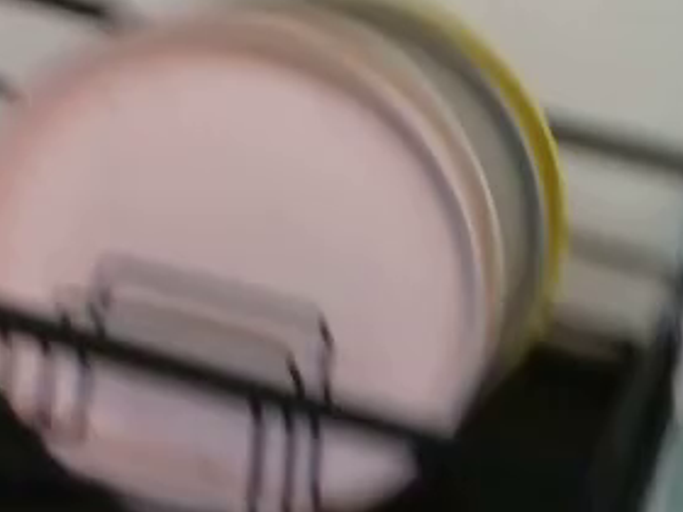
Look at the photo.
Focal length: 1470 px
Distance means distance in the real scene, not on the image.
distance the point at column 18, row 13 to the point at column 123, row 3 ... 5 centimetres
lens-to-point at column 71, row 469 distance ... 48 centimetres
depth of the point at column 296, row 276 ... 46 centimetres
the point at column 276, row 425 depth value ... 45 centimetres
measured depth of the point at column 18, row 13 ... 67 centimetres
